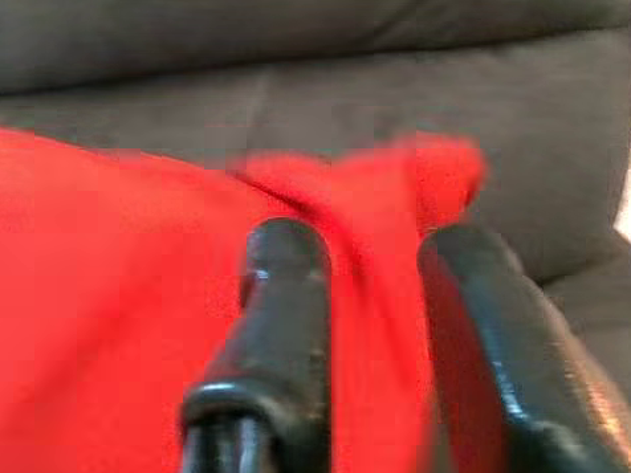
### Point (292, 326) is less than 3cm from camera, true?
No

### What distance is point (493, 143) from the camera at?
About 37.9cm

### distance from camera to point (533, 346)?
About 6.4cm

### Work out how far point (599, 266) is from the camera's viewpoint.
About 43.4cm

